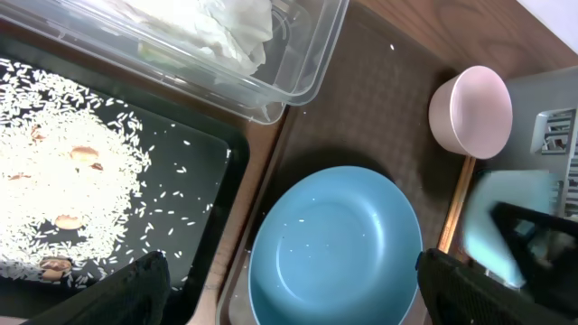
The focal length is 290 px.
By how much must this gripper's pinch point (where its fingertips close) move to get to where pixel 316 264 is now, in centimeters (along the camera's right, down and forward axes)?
(2.9, 8.0, 23.4)

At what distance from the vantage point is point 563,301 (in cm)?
18.5

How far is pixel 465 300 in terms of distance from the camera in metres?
0.071

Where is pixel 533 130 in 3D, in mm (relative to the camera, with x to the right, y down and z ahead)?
(334, -45, 400)

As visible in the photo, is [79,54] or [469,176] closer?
[79,54]

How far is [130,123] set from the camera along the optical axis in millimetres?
265

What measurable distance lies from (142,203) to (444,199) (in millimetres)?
382

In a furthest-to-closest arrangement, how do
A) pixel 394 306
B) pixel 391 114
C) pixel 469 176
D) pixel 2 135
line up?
pixel 469 176 → pixel 391 114 → pixel 394 306 → pixel 2 135

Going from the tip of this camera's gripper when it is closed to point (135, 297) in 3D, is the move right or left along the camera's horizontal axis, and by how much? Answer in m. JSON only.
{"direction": "left", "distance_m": 0.040}

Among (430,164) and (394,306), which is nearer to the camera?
(394,306)

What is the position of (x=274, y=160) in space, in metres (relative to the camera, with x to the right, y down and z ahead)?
(-0.018, -0.003, 0.315)

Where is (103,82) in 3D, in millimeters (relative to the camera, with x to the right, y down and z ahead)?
(-164, -70, 253)

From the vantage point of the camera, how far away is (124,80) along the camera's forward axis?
262 mm

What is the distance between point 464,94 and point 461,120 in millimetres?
37

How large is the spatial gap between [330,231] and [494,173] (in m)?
0.185

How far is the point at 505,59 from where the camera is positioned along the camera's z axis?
0.468m

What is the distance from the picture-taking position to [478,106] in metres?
0.408

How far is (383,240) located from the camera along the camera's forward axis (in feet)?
1.142

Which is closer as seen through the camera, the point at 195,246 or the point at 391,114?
the point at 195,246

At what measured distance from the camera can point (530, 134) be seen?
1.316 ft

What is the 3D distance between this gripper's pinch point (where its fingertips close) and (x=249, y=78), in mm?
189

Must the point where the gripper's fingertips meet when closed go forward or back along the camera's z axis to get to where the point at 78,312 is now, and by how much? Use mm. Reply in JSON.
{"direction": "back", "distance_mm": 38}

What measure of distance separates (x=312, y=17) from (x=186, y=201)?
236 millimetres

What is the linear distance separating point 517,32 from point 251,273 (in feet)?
1.841

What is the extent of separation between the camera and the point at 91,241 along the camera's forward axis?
252 mm

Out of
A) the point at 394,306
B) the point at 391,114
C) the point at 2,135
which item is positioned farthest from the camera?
the point at 391,114

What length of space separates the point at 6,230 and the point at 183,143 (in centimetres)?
15.1
